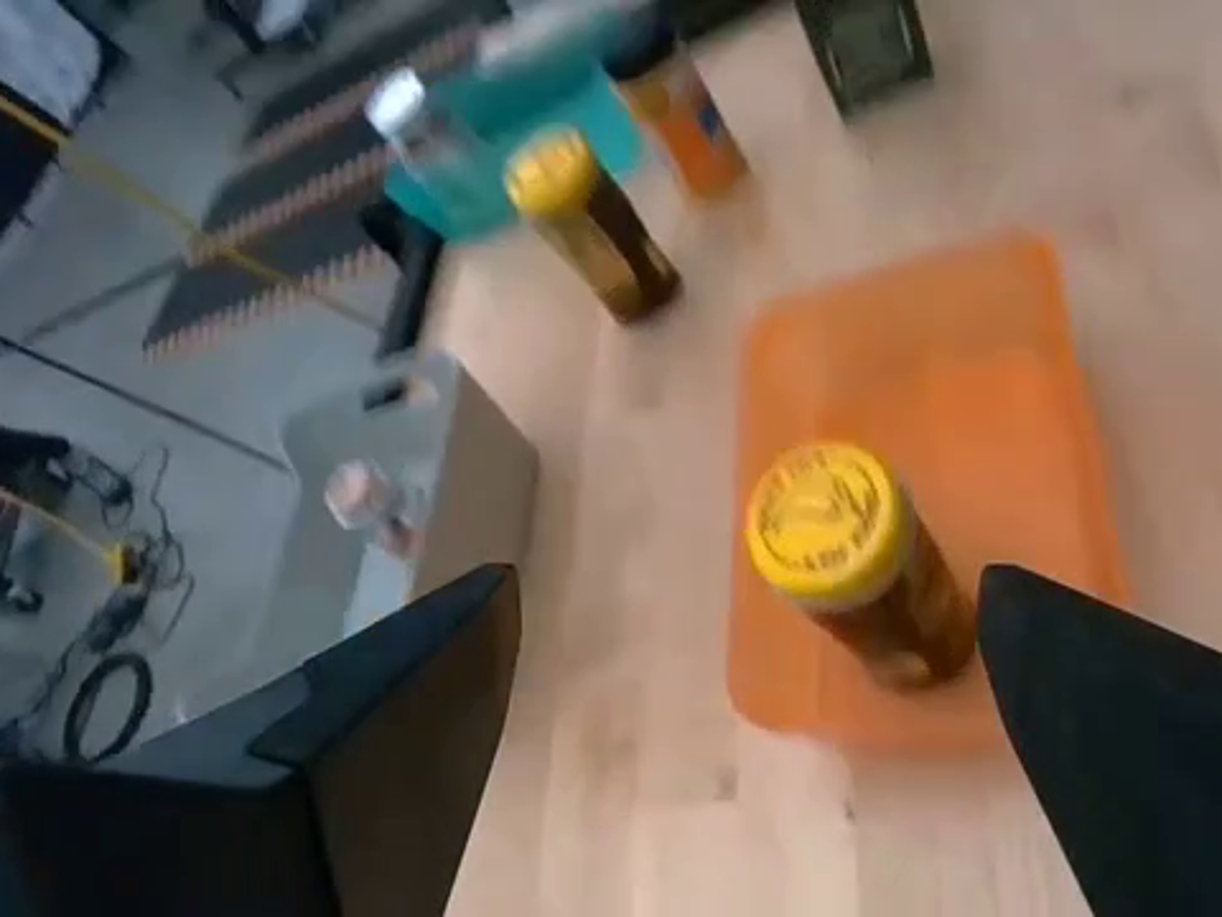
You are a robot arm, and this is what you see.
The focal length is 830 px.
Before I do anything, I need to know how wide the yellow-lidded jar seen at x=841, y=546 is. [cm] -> Side to side, the width of the yellow-lidded jar seen at x=841, y=546 is about 4.1 cm.
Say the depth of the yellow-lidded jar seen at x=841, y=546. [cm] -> The z-distance from the camera to the yellow-lidded jar seen at x=841, y=546 is 23.3 cm.
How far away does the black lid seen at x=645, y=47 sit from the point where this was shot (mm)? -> In camera coordinates, the black lid seen at x=645, y=47 has a depth of 439 mm.
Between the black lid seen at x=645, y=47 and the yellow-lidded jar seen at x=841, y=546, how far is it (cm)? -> The straight-line distance between the yellow-lidded jar seen at x=841, y=546 and the black lid seen at x=645, y=47 is 32.7 cm.
